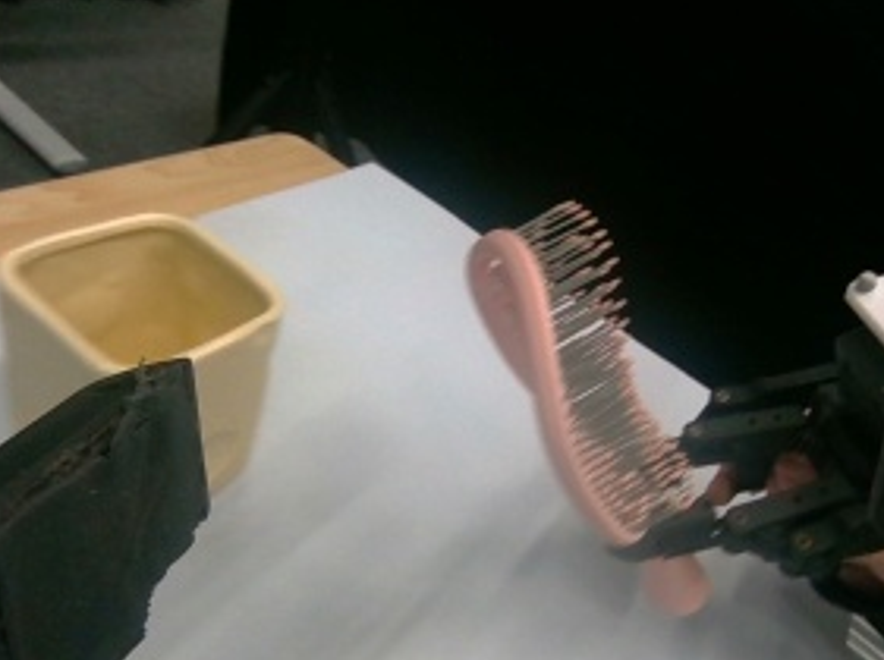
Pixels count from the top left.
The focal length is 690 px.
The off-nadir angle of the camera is 53°.
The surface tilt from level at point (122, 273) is 88°.
